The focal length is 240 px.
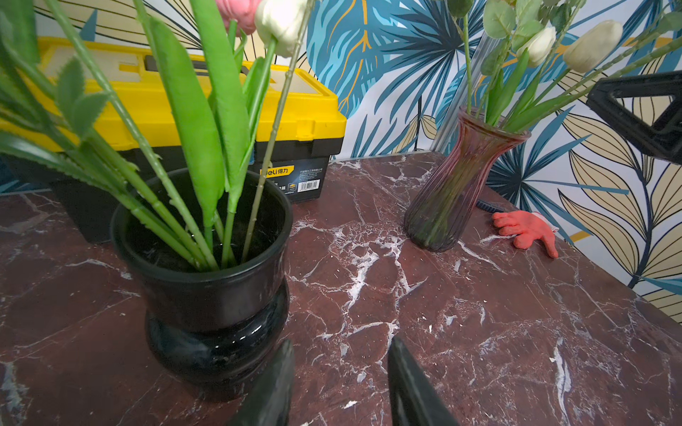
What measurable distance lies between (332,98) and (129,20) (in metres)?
0.280

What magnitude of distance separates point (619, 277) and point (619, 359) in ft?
0.967

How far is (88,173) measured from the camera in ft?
0.345

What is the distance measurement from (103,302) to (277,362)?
11.71 inches

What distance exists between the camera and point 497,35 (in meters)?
0.323

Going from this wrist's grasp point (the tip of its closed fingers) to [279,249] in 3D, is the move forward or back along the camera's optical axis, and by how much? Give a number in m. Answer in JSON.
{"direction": "forward", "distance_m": 0.039}

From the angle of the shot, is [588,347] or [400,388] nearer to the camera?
[400,388]

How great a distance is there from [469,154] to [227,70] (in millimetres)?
328

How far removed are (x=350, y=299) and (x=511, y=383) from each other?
22.0 cm

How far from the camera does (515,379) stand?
30.2 cm

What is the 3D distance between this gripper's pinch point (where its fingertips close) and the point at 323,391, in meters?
0.194

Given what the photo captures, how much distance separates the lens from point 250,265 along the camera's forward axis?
0.121 meters

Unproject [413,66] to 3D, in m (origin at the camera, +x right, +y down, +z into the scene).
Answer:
(0.187, -0.348, 0.609)

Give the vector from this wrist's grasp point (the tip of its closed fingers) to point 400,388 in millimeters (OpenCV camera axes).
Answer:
(19, 2, -20)

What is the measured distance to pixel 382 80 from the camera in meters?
0.583

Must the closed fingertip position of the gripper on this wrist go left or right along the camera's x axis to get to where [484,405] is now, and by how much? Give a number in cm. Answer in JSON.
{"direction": "right", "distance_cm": 16.4}

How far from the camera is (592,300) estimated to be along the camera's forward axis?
44.7cm

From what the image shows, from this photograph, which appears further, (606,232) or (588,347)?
(606,232)

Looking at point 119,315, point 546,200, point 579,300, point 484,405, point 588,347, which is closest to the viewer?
point 119,315

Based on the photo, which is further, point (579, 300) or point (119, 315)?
point (579, 300)

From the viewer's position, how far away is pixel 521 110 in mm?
324

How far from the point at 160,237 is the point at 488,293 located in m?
0.449

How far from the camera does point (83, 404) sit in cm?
19.9

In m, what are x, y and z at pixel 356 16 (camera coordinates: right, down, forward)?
(0.032, -0.357, 0.465)

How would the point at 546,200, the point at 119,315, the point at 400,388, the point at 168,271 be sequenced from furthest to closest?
the point at 546,200, the point at 119,315, the point at 168,271, the point at 400,388

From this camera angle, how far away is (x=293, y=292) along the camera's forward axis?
0.316 meters

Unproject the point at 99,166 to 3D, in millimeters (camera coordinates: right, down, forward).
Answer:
(-107, -19, 106)
